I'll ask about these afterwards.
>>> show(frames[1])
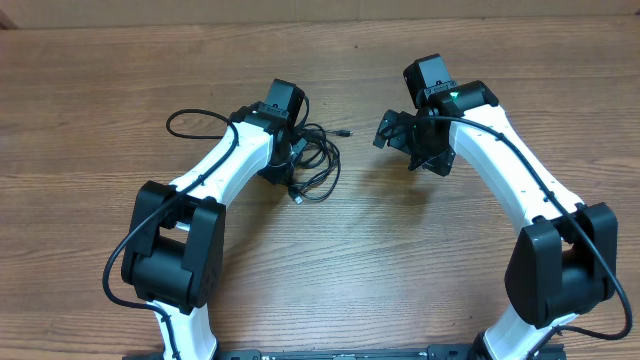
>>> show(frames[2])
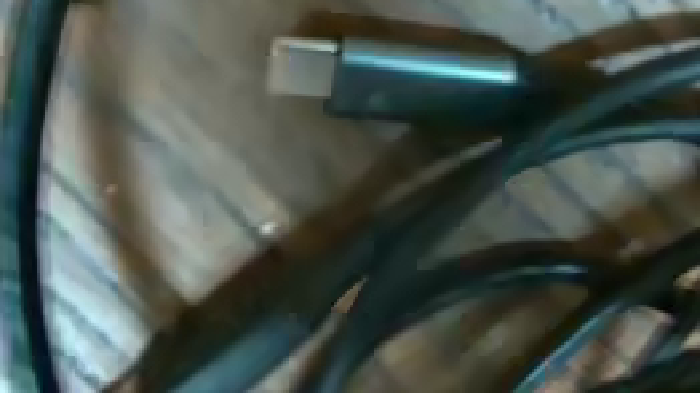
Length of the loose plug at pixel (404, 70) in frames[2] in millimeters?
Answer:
Approx. 32 millimeters.
